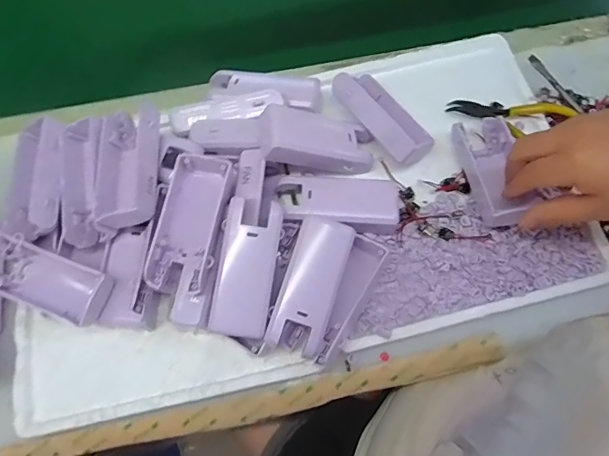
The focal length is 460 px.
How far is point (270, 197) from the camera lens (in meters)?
0.426

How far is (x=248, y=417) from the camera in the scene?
388 millimetres

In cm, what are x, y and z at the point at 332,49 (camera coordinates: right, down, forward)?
(3.5, -22.6, 58.3)

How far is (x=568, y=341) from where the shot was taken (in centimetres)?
27.6

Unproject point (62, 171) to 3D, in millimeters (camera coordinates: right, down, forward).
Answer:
(-213, -50, 407)

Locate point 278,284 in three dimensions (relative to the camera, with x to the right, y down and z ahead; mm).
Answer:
(-21, 45, 368)

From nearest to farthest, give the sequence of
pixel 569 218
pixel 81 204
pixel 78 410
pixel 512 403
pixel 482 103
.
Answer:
pixel 512 403
pixel 569 218
pixel 78 410
pixel 81 204
pixel 482 103

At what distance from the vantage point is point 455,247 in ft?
1.331

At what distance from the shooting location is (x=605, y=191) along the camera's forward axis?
315mm

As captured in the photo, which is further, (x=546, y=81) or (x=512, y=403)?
(x=546, y=81)

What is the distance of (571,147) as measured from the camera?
32.0 cm

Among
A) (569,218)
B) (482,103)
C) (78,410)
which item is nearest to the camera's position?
(569,218)

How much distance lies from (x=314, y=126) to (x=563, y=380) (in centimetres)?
26.7

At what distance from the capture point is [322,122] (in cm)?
41.1

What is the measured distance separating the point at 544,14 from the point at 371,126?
12.04 inches

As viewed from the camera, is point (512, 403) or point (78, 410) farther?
point (78, 410)

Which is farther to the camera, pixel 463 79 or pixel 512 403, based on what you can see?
pixel 463 79

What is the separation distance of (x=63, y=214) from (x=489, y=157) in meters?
0.388

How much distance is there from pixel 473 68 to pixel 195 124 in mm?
287

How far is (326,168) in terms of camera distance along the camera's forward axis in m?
0.419

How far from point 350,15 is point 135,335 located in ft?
1.457

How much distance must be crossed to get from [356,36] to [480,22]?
0.150 metres

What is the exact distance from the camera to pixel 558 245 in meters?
0.404
